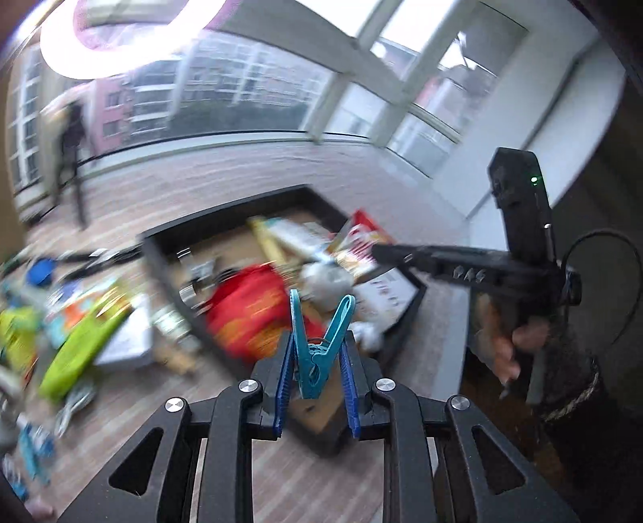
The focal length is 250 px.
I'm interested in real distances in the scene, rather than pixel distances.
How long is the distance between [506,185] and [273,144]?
733 mm

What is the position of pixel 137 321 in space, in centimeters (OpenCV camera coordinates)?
(-17.7, 4.7, 19.2)

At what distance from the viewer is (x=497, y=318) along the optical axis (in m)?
0.153

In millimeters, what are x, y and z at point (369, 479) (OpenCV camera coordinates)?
(61, 242, 209)

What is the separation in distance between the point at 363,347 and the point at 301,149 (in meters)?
0.711

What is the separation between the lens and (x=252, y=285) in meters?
0.257

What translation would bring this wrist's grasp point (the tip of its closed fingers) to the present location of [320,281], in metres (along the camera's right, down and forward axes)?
(0.004, -0.024, 0.188)

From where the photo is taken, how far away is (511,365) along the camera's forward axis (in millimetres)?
147

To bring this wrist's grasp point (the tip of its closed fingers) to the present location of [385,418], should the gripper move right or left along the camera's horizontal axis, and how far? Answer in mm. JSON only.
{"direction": "right", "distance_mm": 22}

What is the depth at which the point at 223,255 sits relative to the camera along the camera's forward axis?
1.110ft

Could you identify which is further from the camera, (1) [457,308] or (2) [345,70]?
(2) [345,70]

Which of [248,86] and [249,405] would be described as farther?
[248,86]

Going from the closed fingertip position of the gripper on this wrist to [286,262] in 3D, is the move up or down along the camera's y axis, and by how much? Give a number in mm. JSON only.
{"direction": "up", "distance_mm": 51}

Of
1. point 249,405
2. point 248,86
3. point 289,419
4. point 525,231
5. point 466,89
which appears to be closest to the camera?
point 249,405

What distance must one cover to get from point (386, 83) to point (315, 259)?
1.119 meters

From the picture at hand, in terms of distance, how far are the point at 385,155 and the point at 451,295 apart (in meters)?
1.100

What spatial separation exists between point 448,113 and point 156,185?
1.595 meters

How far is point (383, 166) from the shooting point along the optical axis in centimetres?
111.6

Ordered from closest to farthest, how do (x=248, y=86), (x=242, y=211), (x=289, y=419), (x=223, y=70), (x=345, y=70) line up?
(x=289, y=419)
(x=242, y=211)
(x=223, y=70)
(x=248, y=86)
(x=345, y=70)

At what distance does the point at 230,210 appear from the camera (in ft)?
1.148

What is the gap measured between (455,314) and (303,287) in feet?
1.334

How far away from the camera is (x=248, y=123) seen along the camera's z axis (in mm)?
624

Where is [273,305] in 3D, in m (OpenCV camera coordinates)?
(-0.045, 0.033, 0.248)

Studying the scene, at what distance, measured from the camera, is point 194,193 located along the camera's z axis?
401mm

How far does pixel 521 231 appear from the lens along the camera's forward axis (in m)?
0.123

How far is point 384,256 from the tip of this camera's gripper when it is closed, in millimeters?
108
